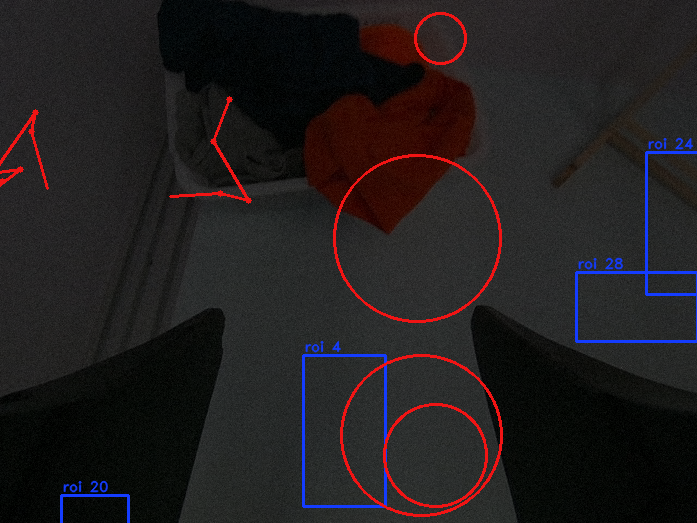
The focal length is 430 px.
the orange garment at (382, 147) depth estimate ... 395 mm
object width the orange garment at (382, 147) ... 122 mm
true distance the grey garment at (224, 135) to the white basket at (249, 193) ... 66 mm
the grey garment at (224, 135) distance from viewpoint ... 433 mm
